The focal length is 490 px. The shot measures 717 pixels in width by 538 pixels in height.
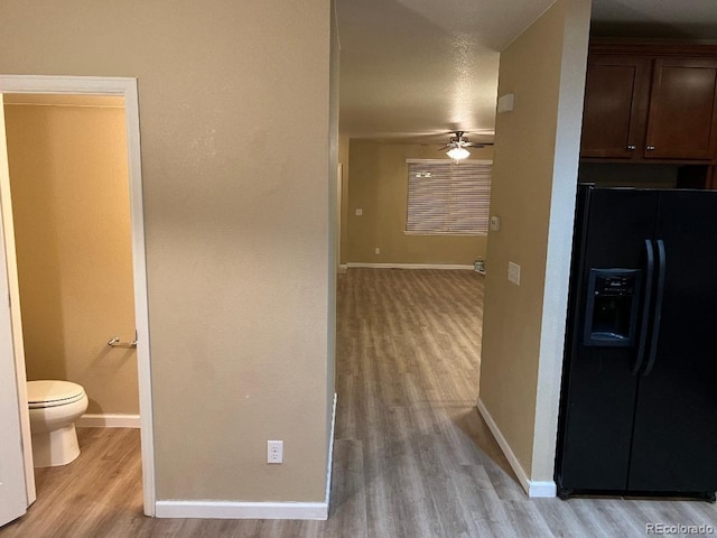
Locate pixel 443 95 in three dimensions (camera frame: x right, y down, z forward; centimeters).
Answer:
(82, -168, 476)

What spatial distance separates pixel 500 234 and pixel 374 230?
702 centimetres

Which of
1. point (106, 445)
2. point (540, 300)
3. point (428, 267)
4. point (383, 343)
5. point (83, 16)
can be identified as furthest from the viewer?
point (428, 267)

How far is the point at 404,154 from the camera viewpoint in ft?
32.7

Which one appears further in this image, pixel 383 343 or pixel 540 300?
pixel 383 343

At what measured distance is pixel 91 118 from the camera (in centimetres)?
300

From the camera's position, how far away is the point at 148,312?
2238mm

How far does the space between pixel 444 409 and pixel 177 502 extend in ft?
6.58

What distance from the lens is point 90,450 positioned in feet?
9.78

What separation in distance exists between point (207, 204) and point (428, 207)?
8.38 m

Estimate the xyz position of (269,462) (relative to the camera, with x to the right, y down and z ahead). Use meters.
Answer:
(-0.43, 0.92, 2.35)

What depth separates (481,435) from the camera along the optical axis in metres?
3.29

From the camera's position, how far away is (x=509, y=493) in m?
2.63

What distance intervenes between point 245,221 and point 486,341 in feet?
6.87

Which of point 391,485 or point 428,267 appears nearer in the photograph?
point 391,485

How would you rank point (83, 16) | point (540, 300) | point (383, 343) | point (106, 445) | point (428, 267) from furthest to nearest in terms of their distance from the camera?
point (428, 267)
point (383, 343)
point (106, 445)
point (540, 300)
point (83, 16)

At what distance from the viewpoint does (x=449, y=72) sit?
3.82 metres

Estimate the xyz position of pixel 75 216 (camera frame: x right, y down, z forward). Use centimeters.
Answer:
(-179, -33, 310)

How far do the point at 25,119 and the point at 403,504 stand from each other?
3.12 metres

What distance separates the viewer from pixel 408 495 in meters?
2.60

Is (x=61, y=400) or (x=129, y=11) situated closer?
(x=129, y=11)

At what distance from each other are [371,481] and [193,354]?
1.23m

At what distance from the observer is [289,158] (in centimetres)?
214
